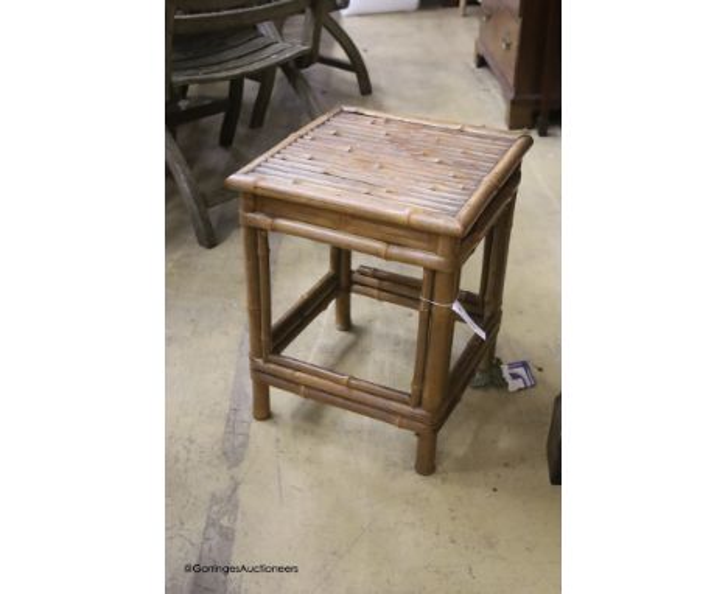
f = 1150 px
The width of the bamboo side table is 0.40 metres.
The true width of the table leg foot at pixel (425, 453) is 0.03 metres.
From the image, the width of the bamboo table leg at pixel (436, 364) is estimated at 0.03 metres.
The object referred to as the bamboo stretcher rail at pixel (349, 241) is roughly 0.31 metres long.
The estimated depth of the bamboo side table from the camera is 1.62 metres.
